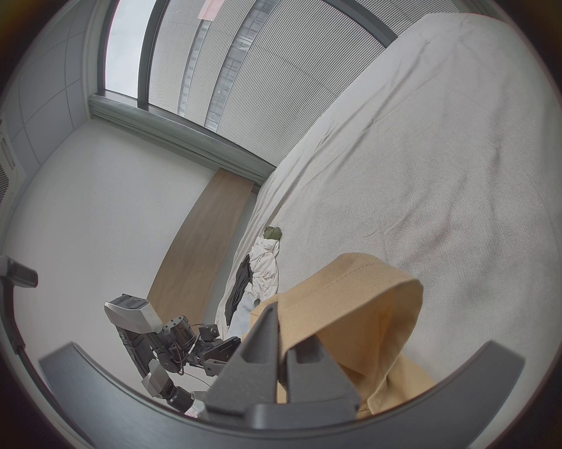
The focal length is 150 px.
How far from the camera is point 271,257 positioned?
1.709ft

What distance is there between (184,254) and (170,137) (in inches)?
43.52

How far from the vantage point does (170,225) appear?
103.6 cm

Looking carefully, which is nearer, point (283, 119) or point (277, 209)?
point (277, 209)

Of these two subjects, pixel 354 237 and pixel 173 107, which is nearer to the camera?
pixel 354 237

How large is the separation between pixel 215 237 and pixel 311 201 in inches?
35.33

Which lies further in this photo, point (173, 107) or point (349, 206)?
point (173, 107)

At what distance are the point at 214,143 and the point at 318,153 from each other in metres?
1.047

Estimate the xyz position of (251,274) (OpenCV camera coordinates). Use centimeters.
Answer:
(-11.0, 18.4, 55.3)

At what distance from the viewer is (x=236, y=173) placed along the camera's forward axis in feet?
4.721

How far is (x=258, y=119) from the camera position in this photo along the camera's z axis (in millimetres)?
1123

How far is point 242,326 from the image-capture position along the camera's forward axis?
1.578 ft

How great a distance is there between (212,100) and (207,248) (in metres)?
1.245

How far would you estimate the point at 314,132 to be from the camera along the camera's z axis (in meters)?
0.798

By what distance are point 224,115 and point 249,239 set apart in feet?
3.681

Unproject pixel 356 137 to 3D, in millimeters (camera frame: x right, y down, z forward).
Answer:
(225, -261, 381)

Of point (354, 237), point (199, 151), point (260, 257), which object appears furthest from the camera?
point (199, 151)

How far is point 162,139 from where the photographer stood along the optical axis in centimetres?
114.0

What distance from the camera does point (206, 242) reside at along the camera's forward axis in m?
1.070

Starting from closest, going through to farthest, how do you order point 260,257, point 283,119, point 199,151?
point 260,257
point 283,119
point 199,151

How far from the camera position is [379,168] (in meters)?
0.269

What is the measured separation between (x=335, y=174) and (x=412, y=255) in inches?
12.51

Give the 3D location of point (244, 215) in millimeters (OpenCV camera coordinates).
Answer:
(-336, -94, 1384)
